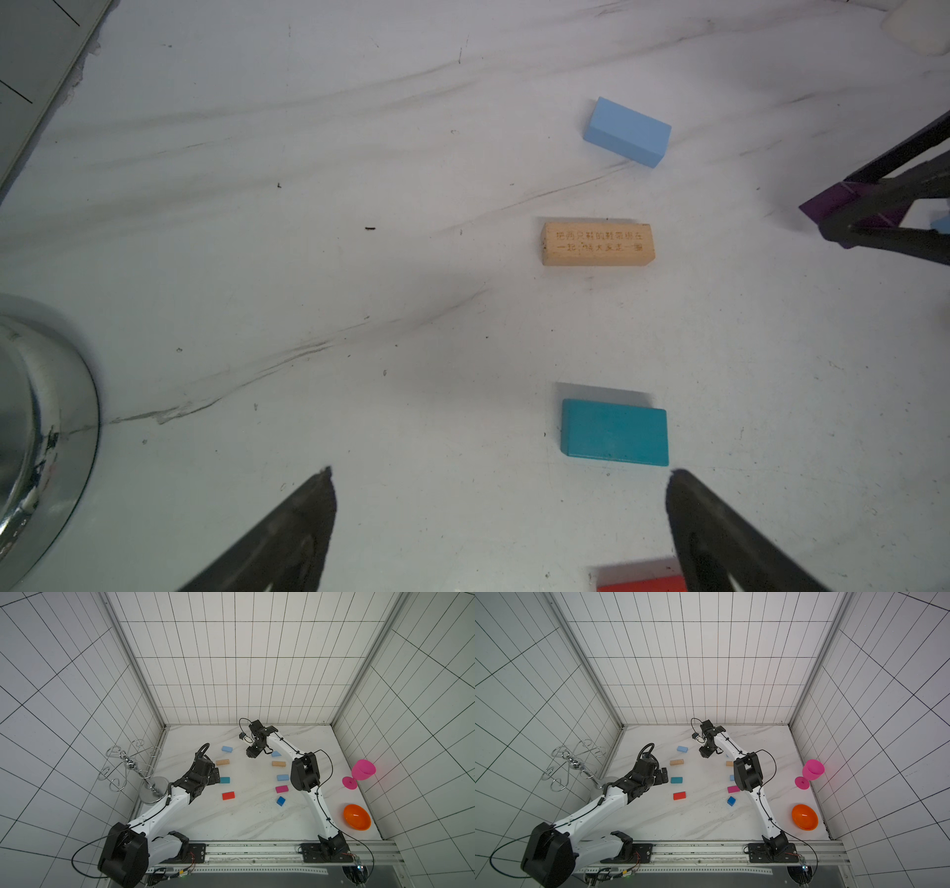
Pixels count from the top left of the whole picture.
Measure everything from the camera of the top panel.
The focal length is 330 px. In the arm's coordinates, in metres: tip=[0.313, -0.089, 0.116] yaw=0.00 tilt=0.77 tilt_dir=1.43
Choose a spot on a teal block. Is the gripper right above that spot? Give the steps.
Teal block: at (614, 433)
Spot straight below the gripper: (460, 442)
Gap right in the picture ≈ 0.086 m
Gap up in the picture ≈ 0.004 m
Picture right, in the arm's axes = (cos(yaw), sin(yaw)) = (cos(0.00), sin(0.00)) = (1.000, 0.000)
Picture up, in the arm's axes = (-sin(yaw), cos(yaw)) = (0.000, 1.000)
Move = gap right × picture right + gap up × picture up = 0.086 × (1.000, 0.000) + 0.004 × (0.000, 1.000) = (0.086, 0.004) m
Target = tip + move = (0.313, -0.089) + (0.086, 0.004) = (0.399, -0.085) m
Length of the move = √(0.086² + 0.004²) = 0.086 m
Lined up (within 0.02 m)? 0.086 ≥ 0.02, so no
